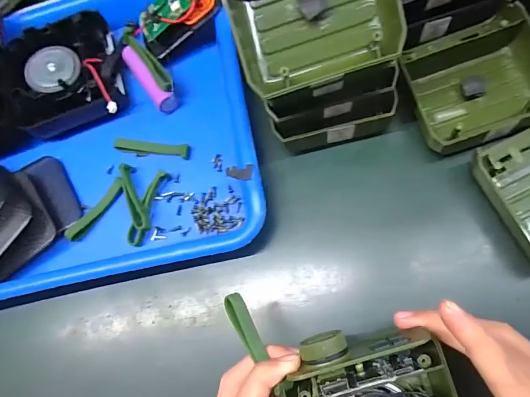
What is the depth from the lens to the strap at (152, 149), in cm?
30.0
